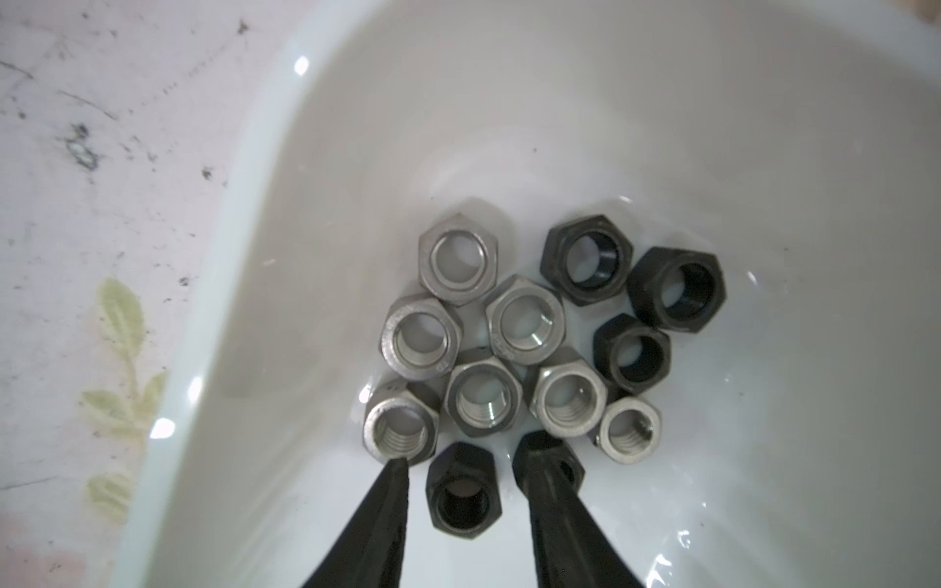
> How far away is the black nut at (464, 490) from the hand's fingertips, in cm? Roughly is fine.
roughly 3 cm
